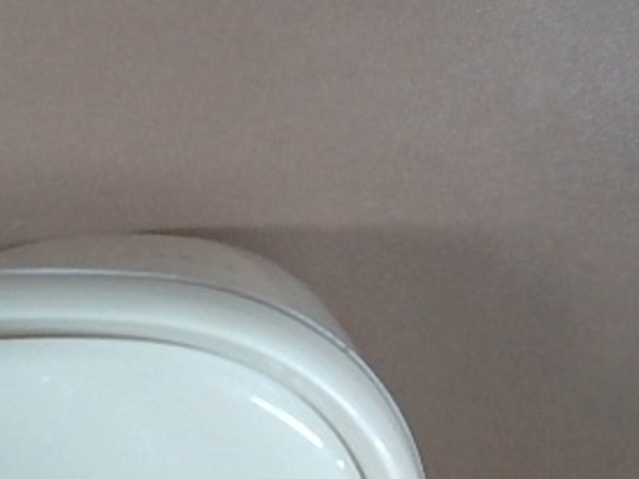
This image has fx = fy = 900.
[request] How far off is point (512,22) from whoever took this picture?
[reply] Its depth is about 27.0 cm.
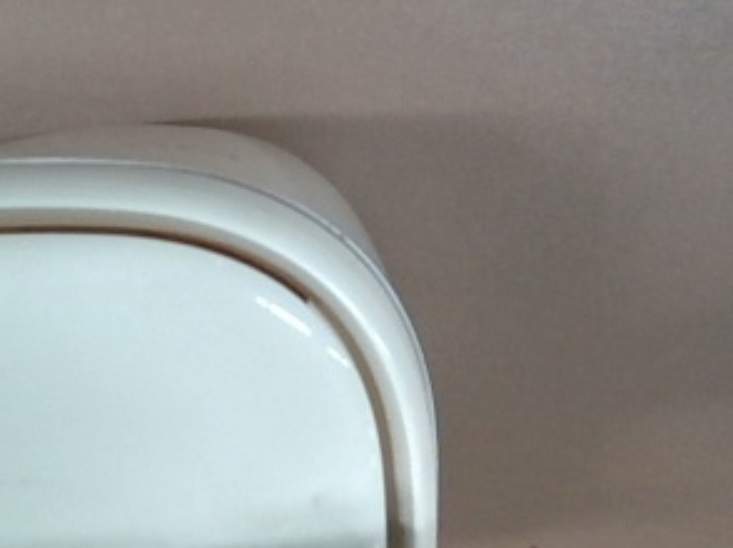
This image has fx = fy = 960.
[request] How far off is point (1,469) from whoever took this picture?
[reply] Its depth is about 15.8 cm.
